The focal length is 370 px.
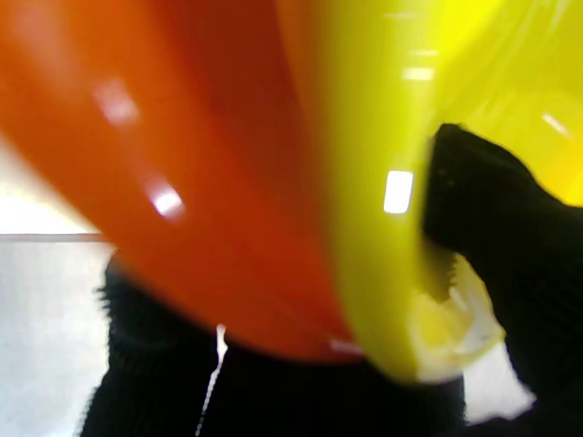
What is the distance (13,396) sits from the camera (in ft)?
1.327

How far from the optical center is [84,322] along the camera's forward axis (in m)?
0.383

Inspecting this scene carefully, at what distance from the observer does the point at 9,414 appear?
41.3cm

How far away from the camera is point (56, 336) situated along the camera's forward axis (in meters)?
0.384

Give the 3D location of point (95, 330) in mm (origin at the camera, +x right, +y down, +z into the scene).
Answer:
(-192, 112, 387)

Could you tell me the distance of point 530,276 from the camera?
0.060 m

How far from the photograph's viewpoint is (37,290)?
1.195 feet

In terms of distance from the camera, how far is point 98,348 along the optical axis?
1.297 ft

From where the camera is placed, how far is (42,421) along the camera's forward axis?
0.420 meters

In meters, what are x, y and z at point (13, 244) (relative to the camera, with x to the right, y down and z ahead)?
(-0.240, 0.023, 0.345)

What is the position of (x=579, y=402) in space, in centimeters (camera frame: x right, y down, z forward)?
(3.9, 2.5, 4.7)

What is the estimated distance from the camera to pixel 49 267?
35.8 centimetres
